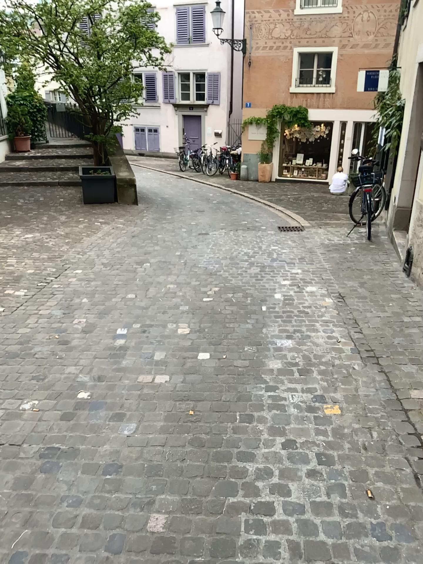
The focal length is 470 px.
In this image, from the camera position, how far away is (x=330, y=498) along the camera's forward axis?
1.98 metres

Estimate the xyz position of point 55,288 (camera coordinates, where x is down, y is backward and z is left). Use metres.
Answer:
(0.13, -4.65, 1.53)

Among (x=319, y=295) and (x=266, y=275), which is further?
(x=266, y=275)

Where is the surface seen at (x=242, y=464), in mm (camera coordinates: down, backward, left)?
(877, -2184, -147)

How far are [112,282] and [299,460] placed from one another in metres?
3.06

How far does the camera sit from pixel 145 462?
87.0 inches

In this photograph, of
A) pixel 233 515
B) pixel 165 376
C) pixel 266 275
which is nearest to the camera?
pixel 233 515

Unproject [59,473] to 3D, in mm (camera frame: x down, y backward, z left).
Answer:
(904, -2152, 690)

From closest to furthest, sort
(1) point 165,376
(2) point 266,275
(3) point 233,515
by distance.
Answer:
(3) point 233,515
(1) point 165,376
(2) point 266,275

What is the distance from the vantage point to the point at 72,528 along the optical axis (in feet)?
6.08

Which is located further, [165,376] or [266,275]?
[266,275]

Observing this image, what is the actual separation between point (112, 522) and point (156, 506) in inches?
7.3

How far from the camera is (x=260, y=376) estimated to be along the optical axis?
296 cm

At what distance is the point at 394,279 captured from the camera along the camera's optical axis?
4.67 meters

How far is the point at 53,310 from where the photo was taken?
4.10 metres

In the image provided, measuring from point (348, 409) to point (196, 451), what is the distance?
885mm

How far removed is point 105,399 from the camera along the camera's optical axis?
274cm

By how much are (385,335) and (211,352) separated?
4.32 feet

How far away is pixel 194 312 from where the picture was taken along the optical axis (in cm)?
399

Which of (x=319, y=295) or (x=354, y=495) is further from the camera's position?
(x=319, y=295)

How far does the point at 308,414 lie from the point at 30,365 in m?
1.84

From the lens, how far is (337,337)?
3.49 metres

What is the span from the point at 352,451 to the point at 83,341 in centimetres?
207
